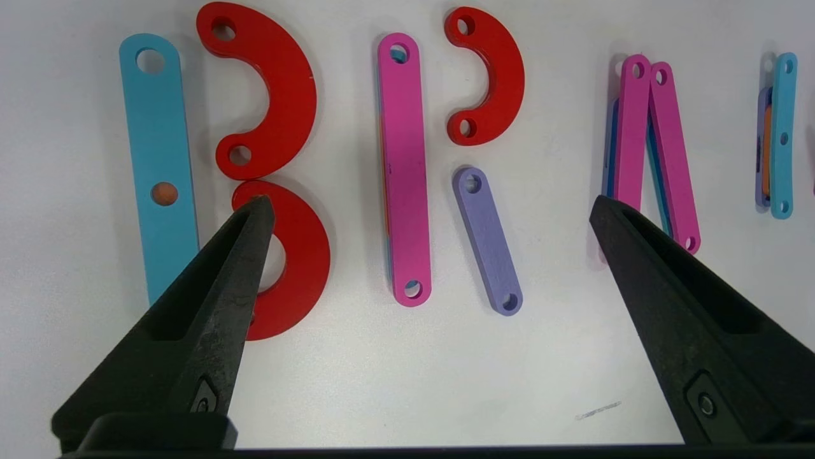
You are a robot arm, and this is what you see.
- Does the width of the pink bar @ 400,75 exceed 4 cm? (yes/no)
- no
